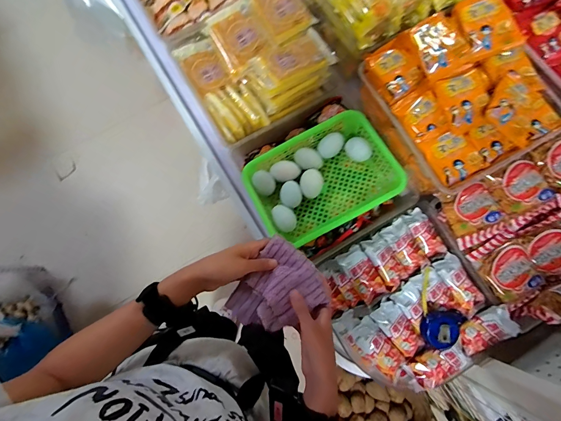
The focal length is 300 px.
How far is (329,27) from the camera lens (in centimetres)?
66.3

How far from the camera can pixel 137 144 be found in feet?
4.710

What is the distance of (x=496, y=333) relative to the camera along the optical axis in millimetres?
545

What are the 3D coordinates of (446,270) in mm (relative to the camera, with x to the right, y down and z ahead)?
(327, 117, 587)

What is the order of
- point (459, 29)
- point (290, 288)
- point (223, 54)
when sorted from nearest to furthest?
point (290, 288)
point (459, 29)
point (223, 54)

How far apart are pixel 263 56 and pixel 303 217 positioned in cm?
35.4

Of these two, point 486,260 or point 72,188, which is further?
point 72,188

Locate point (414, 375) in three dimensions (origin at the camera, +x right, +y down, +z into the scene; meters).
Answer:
(0.248, 0.303, 0.551)

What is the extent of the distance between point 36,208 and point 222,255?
155.2cm

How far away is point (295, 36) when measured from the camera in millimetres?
650

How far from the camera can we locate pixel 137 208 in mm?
1448

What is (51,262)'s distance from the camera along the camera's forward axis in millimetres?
1390

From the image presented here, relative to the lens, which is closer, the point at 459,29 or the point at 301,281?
the point at 301,281

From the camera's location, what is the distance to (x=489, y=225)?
1.922ft

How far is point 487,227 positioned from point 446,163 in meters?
0.167

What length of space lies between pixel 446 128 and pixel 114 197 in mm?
1424

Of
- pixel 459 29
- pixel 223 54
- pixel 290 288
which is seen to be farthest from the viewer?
pixel 223 54

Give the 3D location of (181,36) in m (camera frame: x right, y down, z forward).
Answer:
(-0.234, -0.410, 0.705)

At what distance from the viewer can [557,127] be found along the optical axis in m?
0.551

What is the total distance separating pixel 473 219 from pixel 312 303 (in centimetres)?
38.5

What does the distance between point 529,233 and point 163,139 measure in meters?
1.386

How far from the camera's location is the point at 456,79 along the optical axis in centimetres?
54.1

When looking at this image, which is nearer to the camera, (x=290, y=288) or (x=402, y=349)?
(x=290, y=288)
